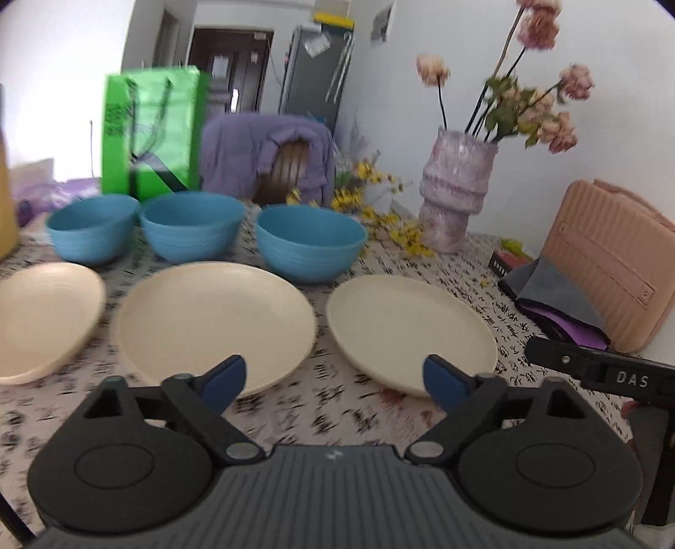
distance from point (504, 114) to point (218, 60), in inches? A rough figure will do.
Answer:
around 185 in
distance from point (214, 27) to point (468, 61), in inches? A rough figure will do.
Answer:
around 167 in
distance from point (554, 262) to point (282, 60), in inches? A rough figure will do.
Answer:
around 183 in
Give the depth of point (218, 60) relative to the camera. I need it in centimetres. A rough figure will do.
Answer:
around 353 cm
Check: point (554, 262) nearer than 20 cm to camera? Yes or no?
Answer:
no
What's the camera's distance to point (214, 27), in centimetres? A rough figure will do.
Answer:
around 320 cm
